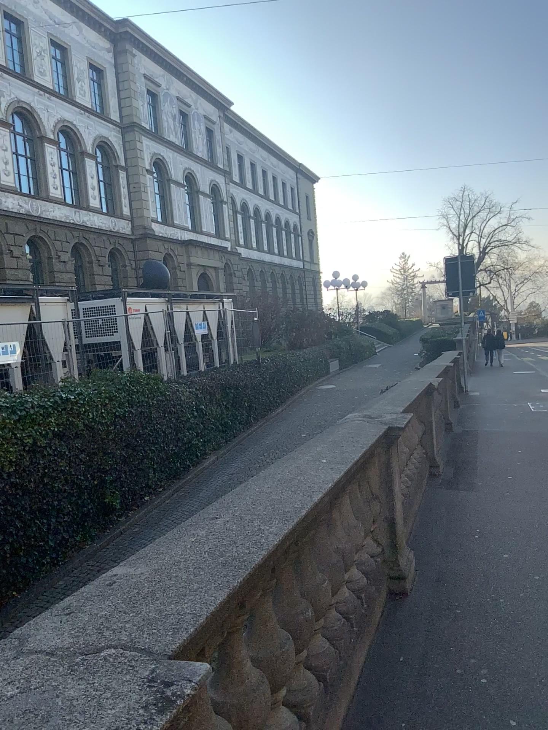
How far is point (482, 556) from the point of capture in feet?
13.8

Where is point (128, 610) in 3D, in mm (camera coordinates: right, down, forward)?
(-277, 487, 1166)

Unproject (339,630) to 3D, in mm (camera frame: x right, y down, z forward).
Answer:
(296, 1211, 2688)

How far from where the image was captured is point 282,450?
2.95 metres

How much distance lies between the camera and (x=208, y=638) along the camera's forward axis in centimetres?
121

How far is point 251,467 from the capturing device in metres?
2.55

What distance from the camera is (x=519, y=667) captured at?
2.85 m

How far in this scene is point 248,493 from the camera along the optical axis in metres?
2.04

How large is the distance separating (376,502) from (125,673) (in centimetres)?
300

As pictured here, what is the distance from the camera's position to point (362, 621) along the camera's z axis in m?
3.04

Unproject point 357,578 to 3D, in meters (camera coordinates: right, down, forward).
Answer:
(0.42, 1.12, 3.06)

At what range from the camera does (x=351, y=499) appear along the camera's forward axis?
306 cm

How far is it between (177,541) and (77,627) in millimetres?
462

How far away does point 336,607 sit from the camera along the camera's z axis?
8.99 feet

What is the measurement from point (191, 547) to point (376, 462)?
2416 mm
